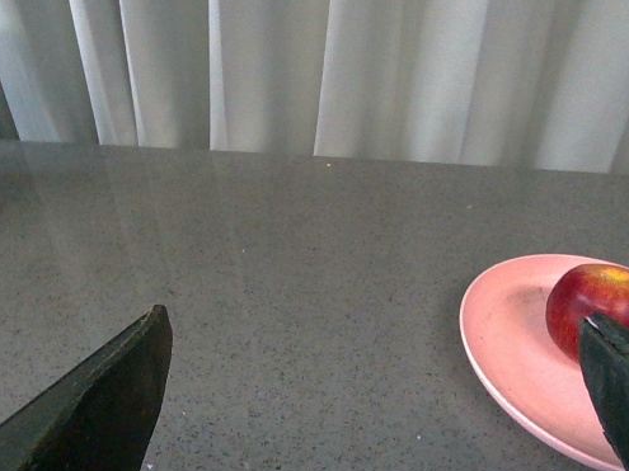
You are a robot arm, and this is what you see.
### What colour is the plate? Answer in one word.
Pink

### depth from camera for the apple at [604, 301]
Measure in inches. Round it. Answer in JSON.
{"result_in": 14}

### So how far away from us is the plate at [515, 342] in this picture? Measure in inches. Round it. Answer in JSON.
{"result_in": 16}

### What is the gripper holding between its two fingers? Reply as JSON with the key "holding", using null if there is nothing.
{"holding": null}

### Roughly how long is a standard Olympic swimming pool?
50 metres

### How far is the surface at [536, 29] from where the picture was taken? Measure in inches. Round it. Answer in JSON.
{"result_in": 24}

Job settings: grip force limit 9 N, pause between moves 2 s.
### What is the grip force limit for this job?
9 N

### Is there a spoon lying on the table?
No, there is no spoon in view.

